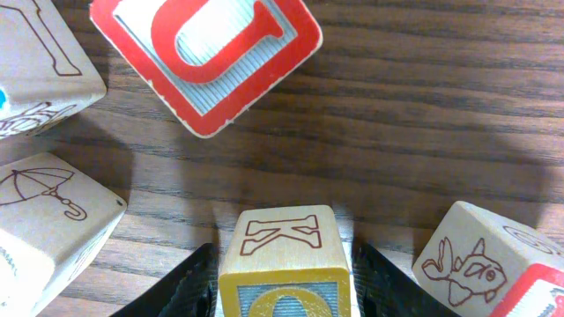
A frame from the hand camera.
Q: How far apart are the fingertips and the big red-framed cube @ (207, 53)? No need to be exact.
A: Roughly 7 centimetres
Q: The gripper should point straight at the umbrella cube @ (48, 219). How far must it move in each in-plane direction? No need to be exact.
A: Left 6 centimetres; up 3 centimetres
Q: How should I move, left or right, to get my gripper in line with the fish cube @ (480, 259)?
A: Right
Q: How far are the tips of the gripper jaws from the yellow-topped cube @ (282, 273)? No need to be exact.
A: Roughly 3 centimetres
